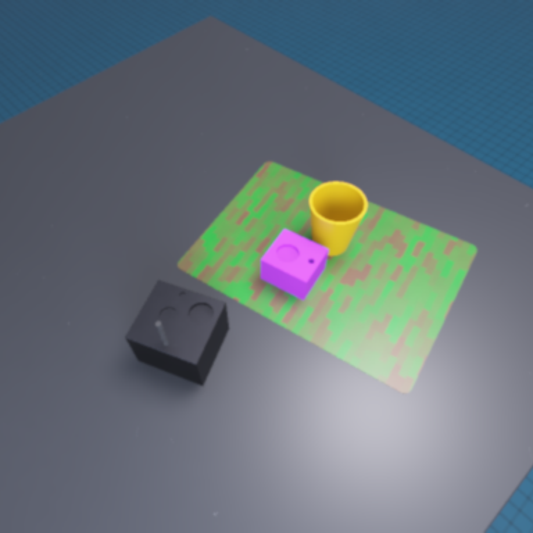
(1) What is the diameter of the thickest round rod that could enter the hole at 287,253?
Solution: 0.03 m
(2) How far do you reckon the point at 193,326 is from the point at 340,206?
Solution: 0.29 m
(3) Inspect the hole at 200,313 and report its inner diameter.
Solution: 0.03 m
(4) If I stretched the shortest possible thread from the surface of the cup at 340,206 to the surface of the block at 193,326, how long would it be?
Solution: 0.17 m
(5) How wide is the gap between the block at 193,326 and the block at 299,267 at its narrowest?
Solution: 0.09 m
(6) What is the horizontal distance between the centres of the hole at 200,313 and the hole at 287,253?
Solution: 0.15 m
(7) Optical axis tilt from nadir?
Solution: 34°
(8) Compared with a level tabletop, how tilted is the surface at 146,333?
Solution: 0°
